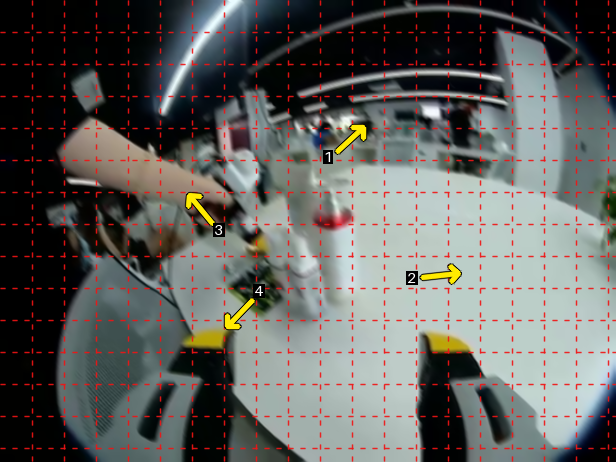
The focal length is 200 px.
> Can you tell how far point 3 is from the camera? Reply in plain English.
Point 3 sits about 25.9 centimetres away.
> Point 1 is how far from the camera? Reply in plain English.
Around 445.4 centimetres.
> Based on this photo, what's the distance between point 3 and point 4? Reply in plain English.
Somewhere around 20.5 centimetres.
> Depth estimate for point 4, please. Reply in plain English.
Around 25.5 centimetres.
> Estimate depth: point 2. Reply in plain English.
27.2 centimetres.
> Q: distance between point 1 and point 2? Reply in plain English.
Estimated: 512.5 centimetres.
